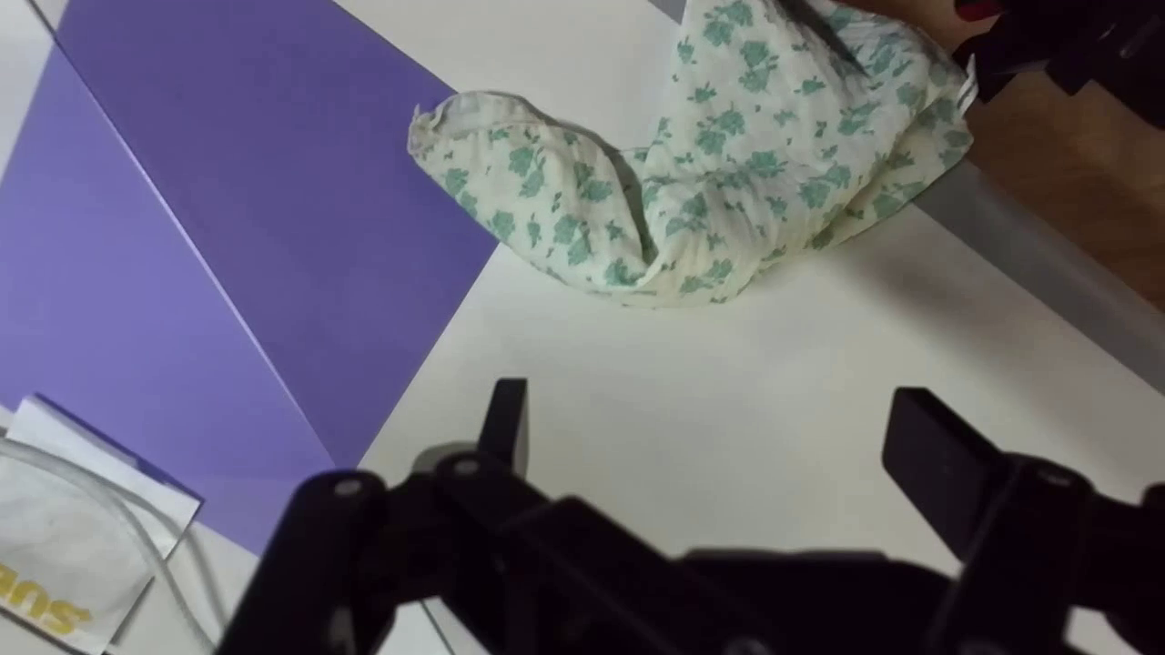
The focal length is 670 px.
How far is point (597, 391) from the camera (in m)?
0.401
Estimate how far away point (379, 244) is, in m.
0.382
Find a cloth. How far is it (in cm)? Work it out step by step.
Location: (803, 142)
Edges: (496, 236), (943, 54)
Size in pixels = sqrt((943 - 496)^2 + (236 - 54)^2) = 483 px
Physical size: about 24.9 cm
Distance from the camera = focal length * physical size / size in pixels = 670 * 24.9 / 483 = 34.5 cm
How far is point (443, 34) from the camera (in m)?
0.349
